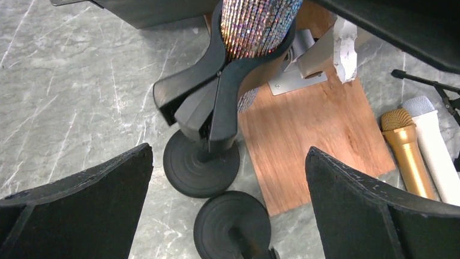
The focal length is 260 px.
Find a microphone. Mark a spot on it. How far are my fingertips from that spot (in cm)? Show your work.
Where the fingertips would meet: pixel (228, 150), depth ≈ 14.9 cm
Microphone: pixel (418, 105), depth ≈ 41.4 cm
Forward = object depth - fingertip depth = 41.4 - 14.9 = 26.5 cm
Right of the fingertips ≈ 29.3 cm
Down from the fingertips ≈ -4.0 cm
Total distance = sqrt(forward^2 + right^2 + down^2) = sqrt(26.5^2 + 29.3^2 + (-4.0)^2) = 39.7 cm
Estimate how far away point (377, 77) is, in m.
0.465
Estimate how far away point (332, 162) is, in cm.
11.5
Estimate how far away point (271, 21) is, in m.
0.118
